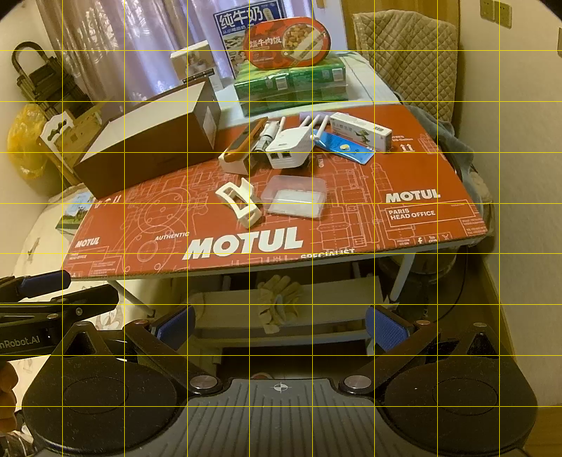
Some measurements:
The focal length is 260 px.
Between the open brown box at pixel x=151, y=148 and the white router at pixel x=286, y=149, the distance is 11.8in.
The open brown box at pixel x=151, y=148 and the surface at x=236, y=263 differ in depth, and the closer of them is the surface at x=236, y=263.
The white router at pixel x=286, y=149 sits 14.9in from the camera.
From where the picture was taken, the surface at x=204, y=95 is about 20.4in away.
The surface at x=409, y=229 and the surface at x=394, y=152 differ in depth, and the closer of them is the surface at x=409, y=229.
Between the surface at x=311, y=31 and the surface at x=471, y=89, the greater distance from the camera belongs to the surface at x=471, y=89.
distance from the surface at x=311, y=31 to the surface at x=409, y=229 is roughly 19.4in
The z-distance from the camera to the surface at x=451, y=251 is 24.6in.
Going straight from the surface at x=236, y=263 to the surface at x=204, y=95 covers 16.4in.
